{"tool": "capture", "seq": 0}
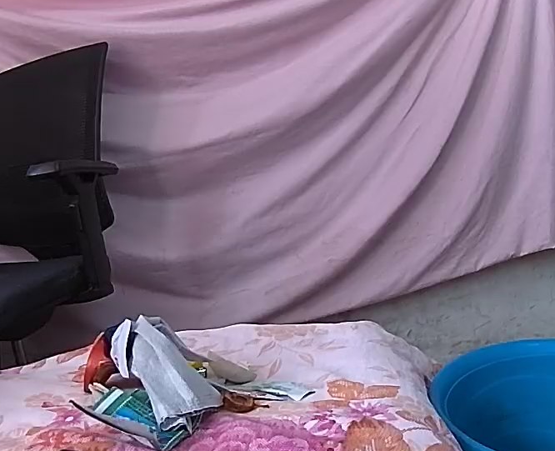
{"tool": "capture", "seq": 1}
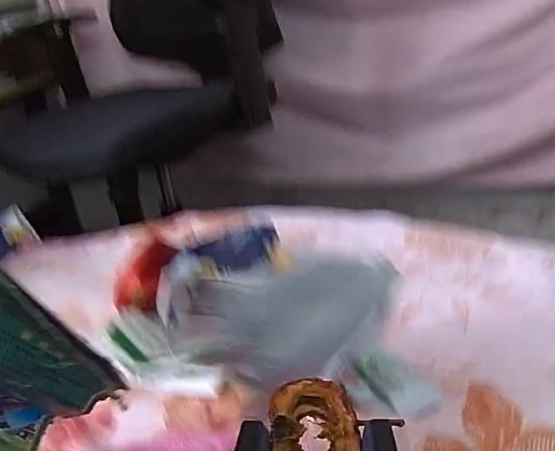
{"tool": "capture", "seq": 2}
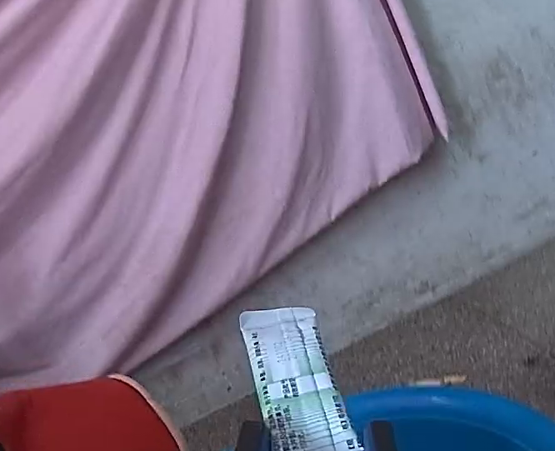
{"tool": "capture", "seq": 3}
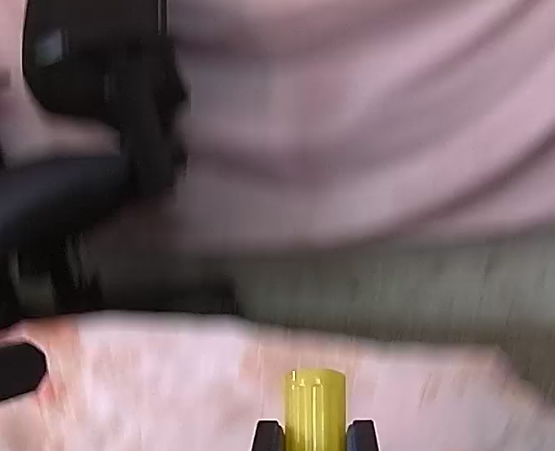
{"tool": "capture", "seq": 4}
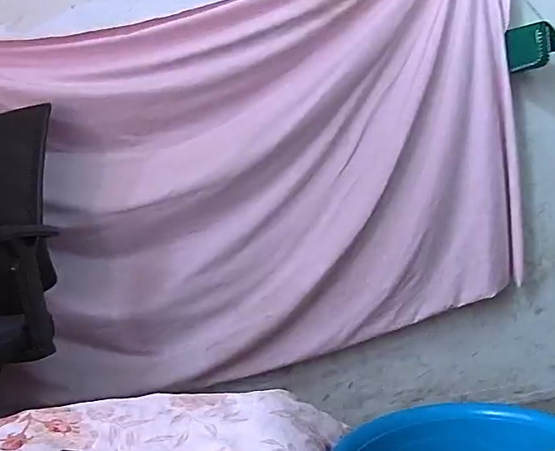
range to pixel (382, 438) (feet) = 1.7
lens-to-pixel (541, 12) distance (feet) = 4.6
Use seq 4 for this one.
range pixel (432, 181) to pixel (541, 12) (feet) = 2.4
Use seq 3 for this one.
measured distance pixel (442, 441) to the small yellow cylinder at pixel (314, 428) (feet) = 0.4
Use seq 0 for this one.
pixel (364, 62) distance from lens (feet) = 4.0
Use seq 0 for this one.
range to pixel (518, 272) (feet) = 4.5
